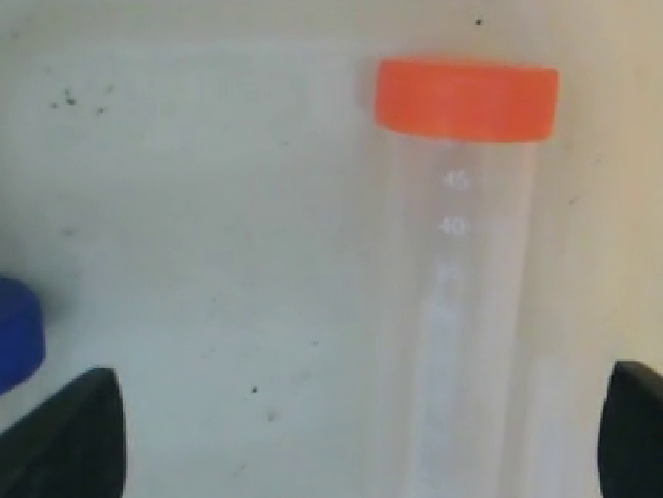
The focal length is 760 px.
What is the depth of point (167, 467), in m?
0.174
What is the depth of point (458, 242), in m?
0.169
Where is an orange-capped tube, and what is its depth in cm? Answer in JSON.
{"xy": [464, 122], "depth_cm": 14.7}
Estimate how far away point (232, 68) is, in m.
0.154
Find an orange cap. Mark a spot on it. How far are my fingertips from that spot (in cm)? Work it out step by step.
Where the fingertips would meet: at (364, 419), depth: about 12.0 cm
Orange cap: at (429, 96), depth: about 14.6 cm
Ahead = object depth - fingertip depth = 14.6 - 12.0 = 2.6 cm
Right of the fingertips: about 1.2 cm
Down from the fingertips: about -5.5 cm
Total distance = sqrt(ahead^2 + right^2 + down^2) = sqrt(2.6^2 + 1.2^2 + (-5.5)^2) = 6.2 cm
